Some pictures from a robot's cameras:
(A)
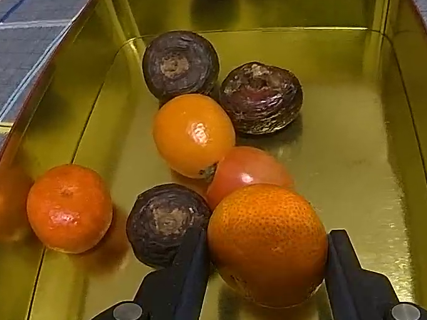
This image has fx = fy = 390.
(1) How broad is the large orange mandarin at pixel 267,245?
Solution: approximately 38mm
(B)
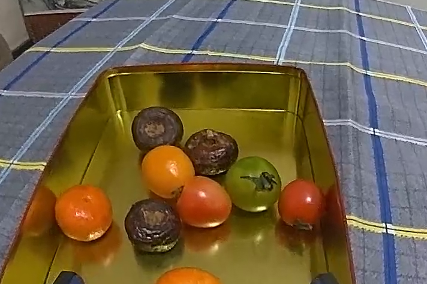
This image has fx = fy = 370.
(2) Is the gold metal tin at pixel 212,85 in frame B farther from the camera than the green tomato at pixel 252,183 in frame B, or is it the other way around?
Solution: the gold metal tin
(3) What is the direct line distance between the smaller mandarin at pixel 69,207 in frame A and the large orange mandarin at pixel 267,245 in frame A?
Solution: approximately 84mm
